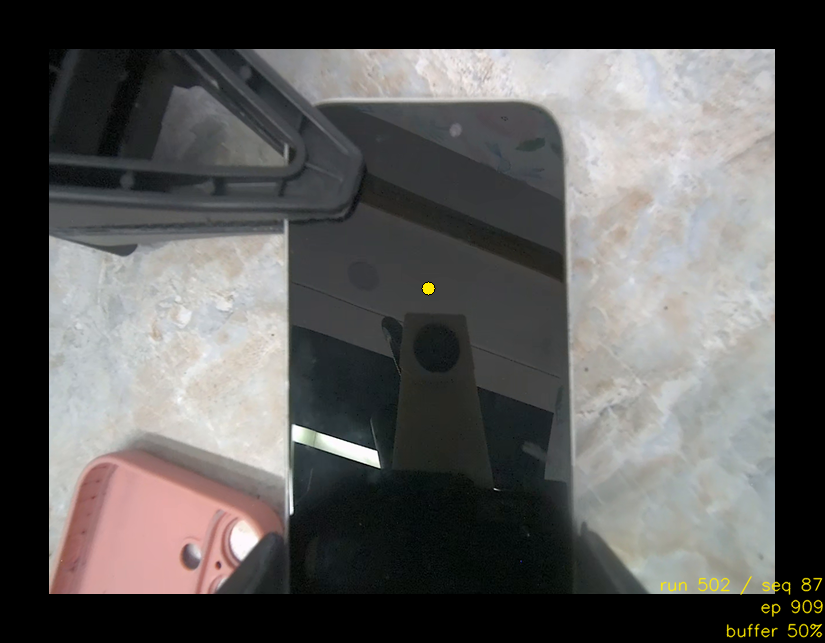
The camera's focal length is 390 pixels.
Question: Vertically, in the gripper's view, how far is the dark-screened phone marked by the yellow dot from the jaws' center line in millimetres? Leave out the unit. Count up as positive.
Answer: 53

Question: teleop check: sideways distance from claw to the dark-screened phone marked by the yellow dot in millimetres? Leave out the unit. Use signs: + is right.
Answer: 1

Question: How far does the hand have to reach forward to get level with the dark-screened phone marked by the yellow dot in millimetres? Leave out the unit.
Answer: 32

